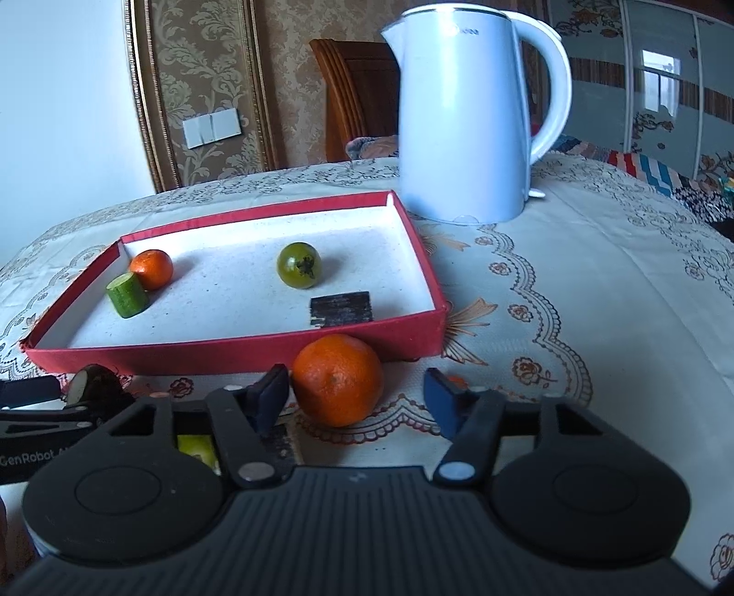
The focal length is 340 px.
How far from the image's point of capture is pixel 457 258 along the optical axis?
0.913ft

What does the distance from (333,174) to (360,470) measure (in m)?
0.54

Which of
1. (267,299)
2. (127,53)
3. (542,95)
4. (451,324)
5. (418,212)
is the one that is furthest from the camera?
(542,95)

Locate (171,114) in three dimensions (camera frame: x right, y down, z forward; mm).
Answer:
(-533, -507, 789)

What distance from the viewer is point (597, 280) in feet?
0.76

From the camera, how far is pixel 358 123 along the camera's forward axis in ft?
3.69

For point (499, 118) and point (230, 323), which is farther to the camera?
point (499, 118)

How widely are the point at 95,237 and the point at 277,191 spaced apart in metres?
0.35

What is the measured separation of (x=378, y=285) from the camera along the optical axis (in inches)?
10.02

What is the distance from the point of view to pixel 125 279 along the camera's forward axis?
24.6 cm

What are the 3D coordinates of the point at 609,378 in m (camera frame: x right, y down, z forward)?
(0.146, 0.052, 0.153)

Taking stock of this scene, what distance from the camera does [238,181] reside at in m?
0.58

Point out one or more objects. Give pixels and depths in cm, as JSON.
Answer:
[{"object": "tangerine", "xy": [337, 378], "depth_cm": 14.4}, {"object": "red tray", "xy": [230, 351], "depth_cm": 17.5}]

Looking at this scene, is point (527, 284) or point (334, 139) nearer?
point (527, 284)

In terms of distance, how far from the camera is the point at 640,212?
13.47 inches

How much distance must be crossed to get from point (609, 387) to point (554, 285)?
0.337 feet

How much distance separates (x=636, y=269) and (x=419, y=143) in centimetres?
25.1

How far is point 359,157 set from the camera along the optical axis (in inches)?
42.34
